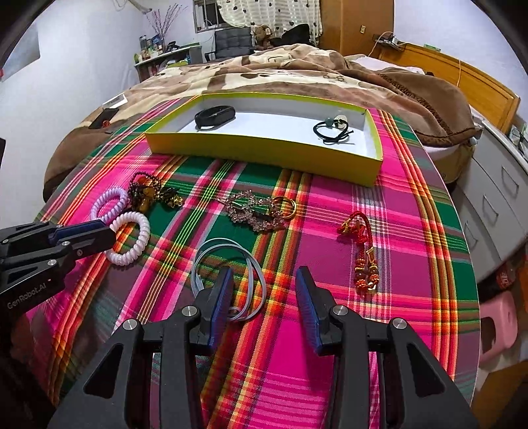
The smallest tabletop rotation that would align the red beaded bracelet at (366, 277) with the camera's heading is 11°.
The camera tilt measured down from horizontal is 50°.
